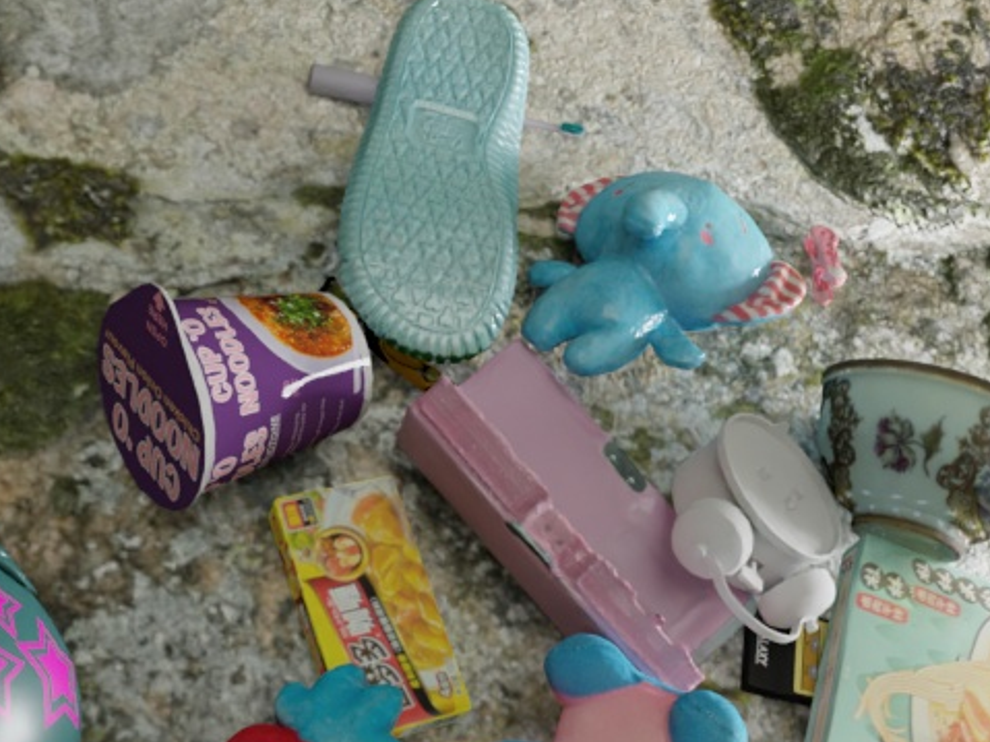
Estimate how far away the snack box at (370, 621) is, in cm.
109.7
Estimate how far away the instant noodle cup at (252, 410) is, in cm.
108.1
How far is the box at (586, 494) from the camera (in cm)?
112.4
